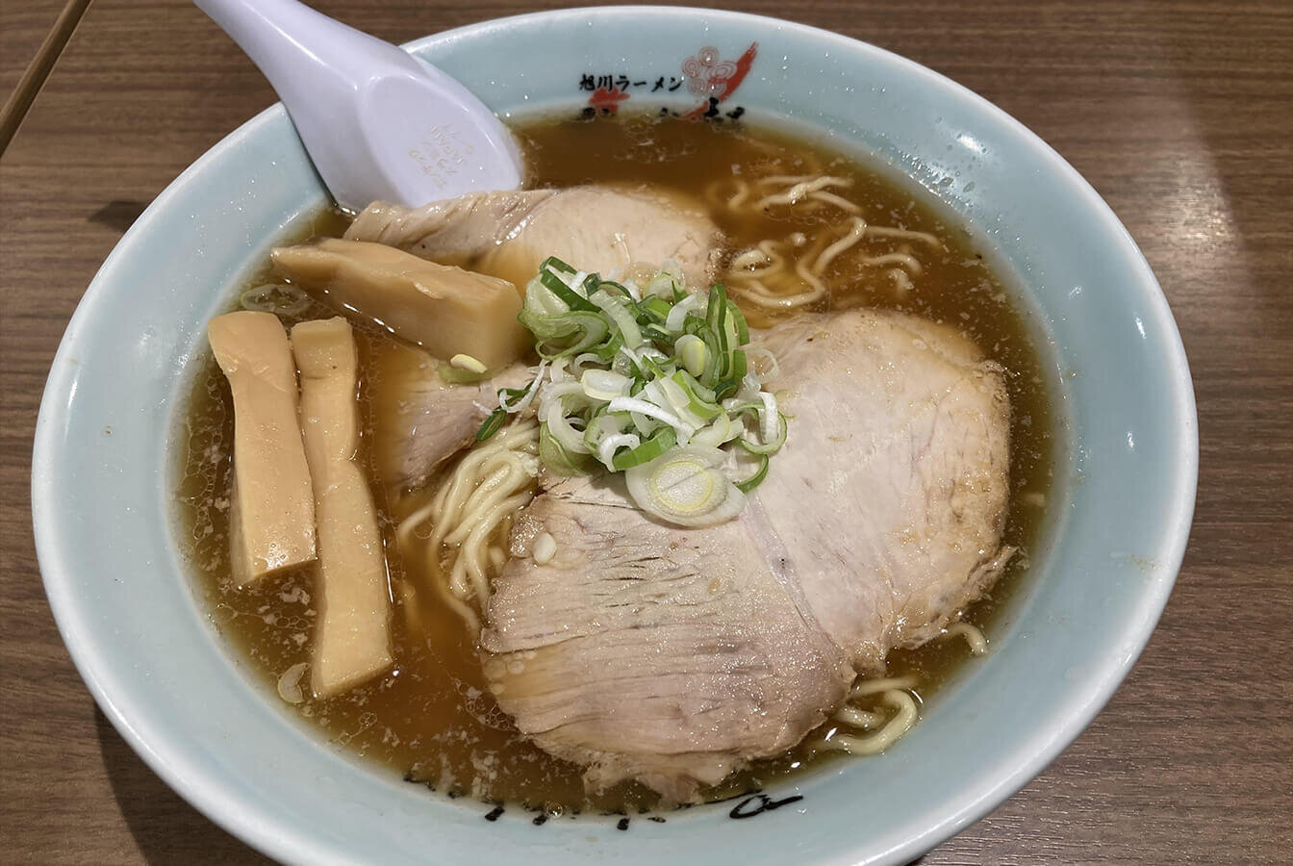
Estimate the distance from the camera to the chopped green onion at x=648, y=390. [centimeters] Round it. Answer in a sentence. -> The chopped green onion at x=648, y=390 lies at roughly 16 centimeters from the camera.
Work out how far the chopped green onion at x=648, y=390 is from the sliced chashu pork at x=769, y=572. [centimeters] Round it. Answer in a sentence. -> The direct distance between the chopped green onion at x=648, y=390 and the sliced chashu pork at x=769, y=572 works out to 4 centimeters.
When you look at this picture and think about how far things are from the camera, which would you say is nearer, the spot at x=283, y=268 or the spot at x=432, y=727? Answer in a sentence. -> Checking the spot at x=283, y=268 against the spot at x=432, y=727, the one with less depth is the spot at x=432, y=727.
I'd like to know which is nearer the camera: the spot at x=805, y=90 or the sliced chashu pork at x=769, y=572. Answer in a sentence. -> Between the spot at x=805, y=90 and the sliced chashu pork at x=769, y=572, the lens is nearest to the sliced chashu pork at x=769, y=572.
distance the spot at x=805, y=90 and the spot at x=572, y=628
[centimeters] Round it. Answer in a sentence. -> The estimated distance from the spot at x=572, y=628 to the spot at x=805, y=90 is 14 centimeters.
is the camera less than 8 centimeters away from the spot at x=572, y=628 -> No
